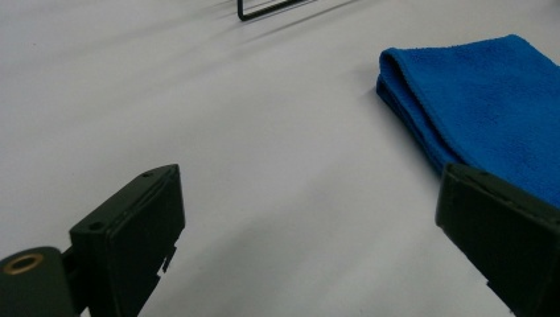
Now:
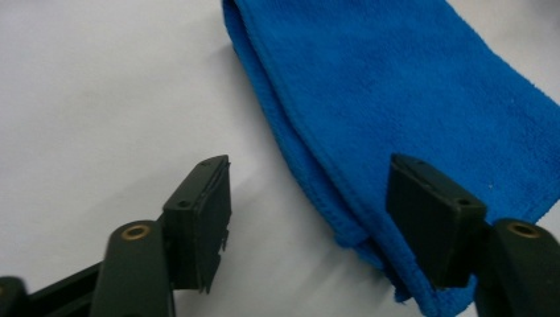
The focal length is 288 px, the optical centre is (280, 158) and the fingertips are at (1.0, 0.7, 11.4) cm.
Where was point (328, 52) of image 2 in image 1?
[455, 94]
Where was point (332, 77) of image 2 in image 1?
[463, 112]
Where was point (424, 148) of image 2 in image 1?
[555, 167]
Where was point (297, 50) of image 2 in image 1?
[438, 92]
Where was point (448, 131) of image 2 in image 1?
out of view
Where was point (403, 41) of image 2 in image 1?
[513, 85]
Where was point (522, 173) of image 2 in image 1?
out of view
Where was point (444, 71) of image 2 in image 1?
[553, 109]
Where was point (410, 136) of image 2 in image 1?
[539, 157]
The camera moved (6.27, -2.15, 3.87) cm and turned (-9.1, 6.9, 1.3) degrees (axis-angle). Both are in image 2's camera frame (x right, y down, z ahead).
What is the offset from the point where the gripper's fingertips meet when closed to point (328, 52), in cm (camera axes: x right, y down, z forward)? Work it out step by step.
In image 1: (455, 94)
Lens distortion: small
Corrected for the turn = (455, 94) rotated by (9.1, -6.9, -1.3) degrees = (416, 46)
Shift in x = 416 - 328 = 88 px
Pixels from centre = 416 - 280 = 136 px
Depth = (focal length * move right - pixels from centre * move ahead) / shift = (288 * 6.27 - 136 * 3.87) / 88 = (1805.76 - 526.32) / 88 = 1279.44 / 88 = 14.5 cm
Right of the camera = (x - centre x) * depth / focal length = (328 - 280) * 14.5 / 288 = 2.4 cm
Down from the camera = (y - centre y) * depth / focal length = (52 - 158) * 14.5 / 288 = -5.3 cm
From the fingertips = (right, down, depth) - fingertips = (2.4, -5.3, 14.5) - (1.0, 0.7, 11.4) = (1.4, -6.0, 3.1) cm
Would the fingertips close on that exact spot? no
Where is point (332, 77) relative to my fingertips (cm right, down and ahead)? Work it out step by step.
In image 1: (463, 112)
Lens distortion: small
Corrected for the turn = (463, 112) rotated by (9.1, -6.9, -1.3) degrees = (422, 64)
Shift in x = 422 - 332 = 90 px
Pixels from centre = 422 - 280 = 142 px
Depth = (focal length * move right - pixels from centre * move ahead) / shift = (288 * 6.27 - 142 * 3.87) / 90 = (1805.76 - 549.54) / 90 = 1256.22 / 90 = 14.0 cm
Right of the camera = (x - centre x) * depth / focal length = (332 - 280) * 14.0 / 288 = 2.5 cm
Down from the camera = (y - centre y) * depth / focal length = (77 - 158) * 14.0 / 288 = -3.9 cm
From the fingertips = (right, down, depth) - fingertips = (2.5, -3.9, 14.0) - (1.0, 0.7, 11.4) = (1.5, -4.6, 2.6) cm
Would the fingertips close on that exact spot? no
